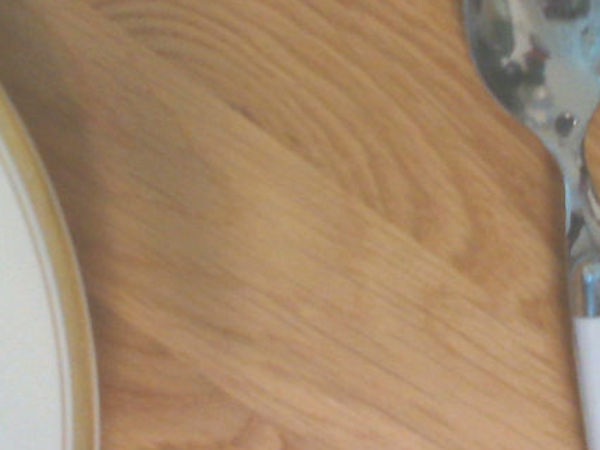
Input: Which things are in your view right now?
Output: A wooden surface, part of a white plate with a gold rim, and part of a metal utensil with a white handle.
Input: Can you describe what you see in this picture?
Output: A slightly blurry close-up of a wooden surface shows part of a white, gold-rimmed plate on the left and a shiny metal utensil with a white handle on the right.
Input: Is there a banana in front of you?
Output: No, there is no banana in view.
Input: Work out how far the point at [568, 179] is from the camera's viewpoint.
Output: The camera is 0.184 metres from the point at [568, 179].
